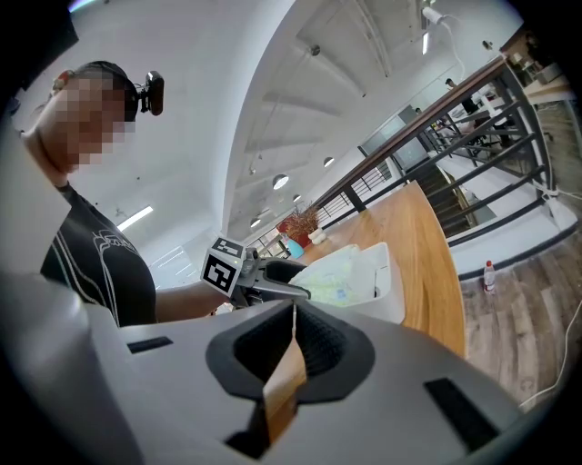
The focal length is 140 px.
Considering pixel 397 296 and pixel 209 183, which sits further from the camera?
pixel 209 183

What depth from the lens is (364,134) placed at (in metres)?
5.326

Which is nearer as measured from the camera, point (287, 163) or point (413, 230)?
point (413, 230)

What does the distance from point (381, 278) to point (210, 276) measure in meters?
0.290

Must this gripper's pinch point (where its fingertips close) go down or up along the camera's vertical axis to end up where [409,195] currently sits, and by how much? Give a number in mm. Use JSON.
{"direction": "up", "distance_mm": 193}

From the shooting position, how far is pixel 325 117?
4117mm

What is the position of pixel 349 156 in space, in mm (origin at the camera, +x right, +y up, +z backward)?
(2837, 3757, -6027)

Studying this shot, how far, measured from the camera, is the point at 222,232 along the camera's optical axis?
3.741 metres

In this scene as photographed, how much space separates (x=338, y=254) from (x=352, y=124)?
712.2cm

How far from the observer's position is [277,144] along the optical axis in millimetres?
4044

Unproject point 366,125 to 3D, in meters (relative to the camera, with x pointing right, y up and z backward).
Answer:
(3.296, 4.781, -4.808)

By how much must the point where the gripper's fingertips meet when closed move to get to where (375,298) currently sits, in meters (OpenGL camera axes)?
(0.099, -0.020, -0.024)

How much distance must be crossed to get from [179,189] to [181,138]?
1450mm

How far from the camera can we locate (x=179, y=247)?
117.06 inches

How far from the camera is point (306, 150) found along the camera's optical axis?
5.253m

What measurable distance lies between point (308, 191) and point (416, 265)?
7943 mm

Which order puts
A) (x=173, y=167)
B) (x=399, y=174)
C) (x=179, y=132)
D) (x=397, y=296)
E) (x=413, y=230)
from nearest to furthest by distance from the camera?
(x=397, y=296), (x=413, y=230), (x=179, y=132), (x=173, y=167), (x=399, y=174)

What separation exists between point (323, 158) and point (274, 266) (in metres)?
7.176

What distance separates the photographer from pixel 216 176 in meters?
2.241

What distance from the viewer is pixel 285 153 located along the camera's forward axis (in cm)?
460.9

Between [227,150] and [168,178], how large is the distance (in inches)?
88.85

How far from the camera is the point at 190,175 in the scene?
2947 mm

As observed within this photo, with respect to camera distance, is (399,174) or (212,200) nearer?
(212,200)

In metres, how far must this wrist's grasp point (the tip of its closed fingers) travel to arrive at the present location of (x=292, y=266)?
0.203

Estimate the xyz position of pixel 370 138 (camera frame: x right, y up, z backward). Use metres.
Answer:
(3.851, 4.633, -5.464)

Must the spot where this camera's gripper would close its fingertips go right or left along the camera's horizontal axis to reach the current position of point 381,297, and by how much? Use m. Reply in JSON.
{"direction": "right", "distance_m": 0.103}

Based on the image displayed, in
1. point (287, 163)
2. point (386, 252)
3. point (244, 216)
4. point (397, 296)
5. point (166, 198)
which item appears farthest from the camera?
point (244, 216)
